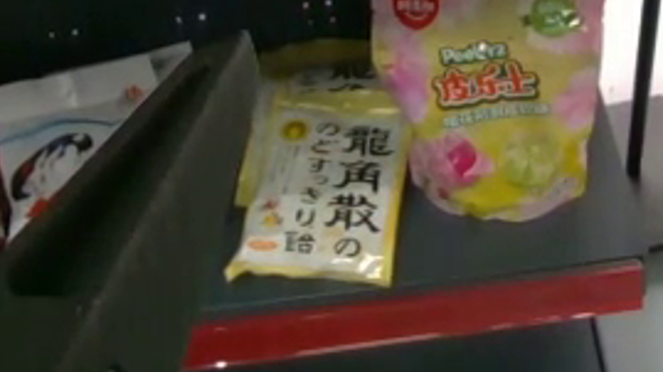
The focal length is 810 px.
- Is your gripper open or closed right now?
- I can't tell from this view
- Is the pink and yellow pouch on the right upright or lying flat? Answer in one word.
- Upright
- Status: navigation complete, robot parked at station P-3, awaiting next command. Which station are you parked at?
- Station P-3
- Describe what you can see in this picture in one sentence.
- Several packaged bags, including a yellow and white one with Japanese writing and a pink and yellow pouch, are on a dark shelf with a red front edge, with a dark angled bar in front on the left.
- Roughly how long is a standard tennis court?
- About 24 metres
- Quick one: depth of the point at pixel <499, 52>?
- 576 mm.
